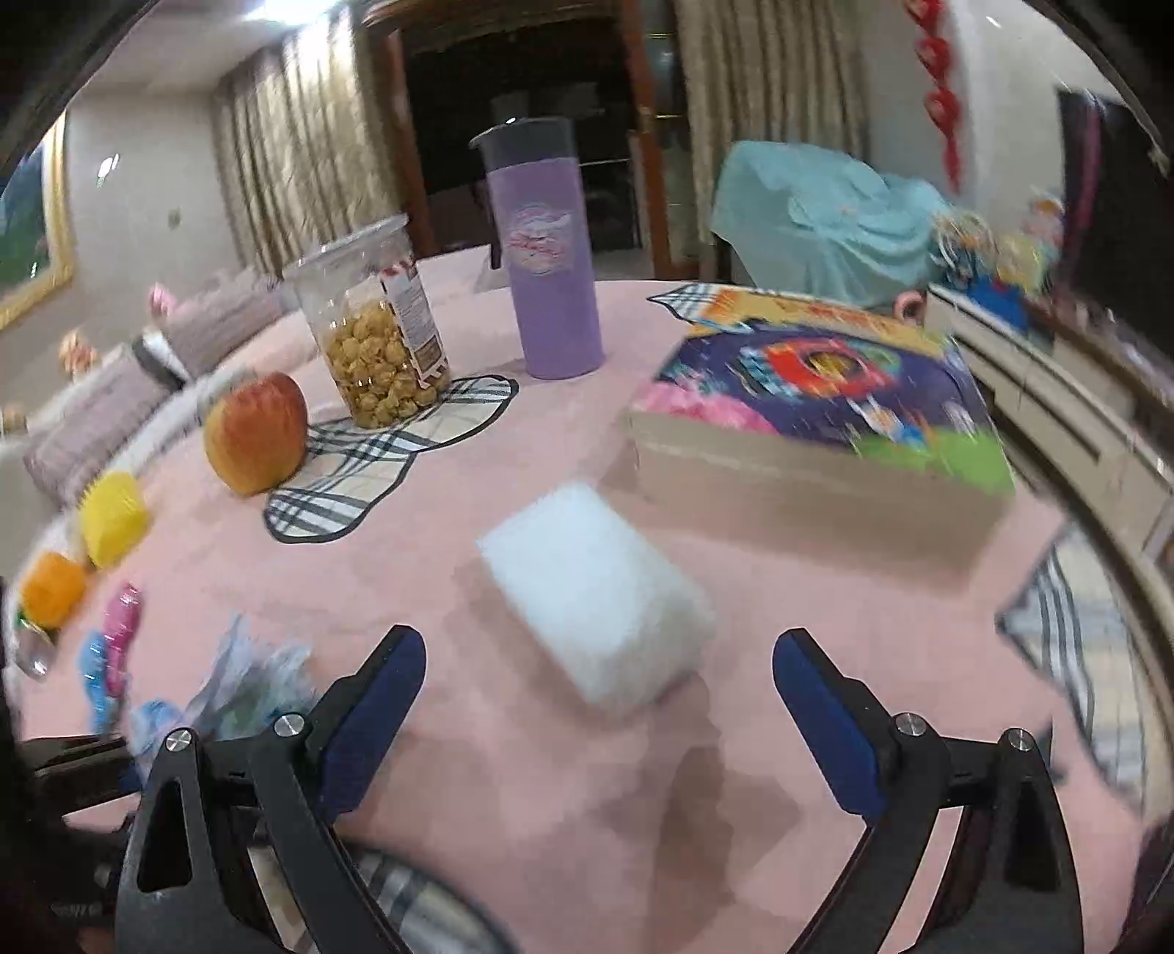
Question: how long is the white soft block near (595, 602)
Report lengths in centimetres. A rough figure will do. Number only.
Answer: 8

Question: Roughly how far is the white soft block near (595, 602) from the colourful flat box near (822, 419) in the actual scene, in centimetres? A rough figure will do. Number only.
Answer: 12

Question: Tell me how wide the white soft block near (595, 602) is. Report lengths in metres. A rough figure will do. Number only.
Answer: 0.05

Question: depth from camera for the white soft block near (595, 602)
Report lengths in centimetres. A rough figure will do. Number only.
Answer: 13

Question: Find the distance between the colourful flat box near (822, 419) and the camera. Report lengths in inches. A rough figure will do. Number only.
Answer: 7

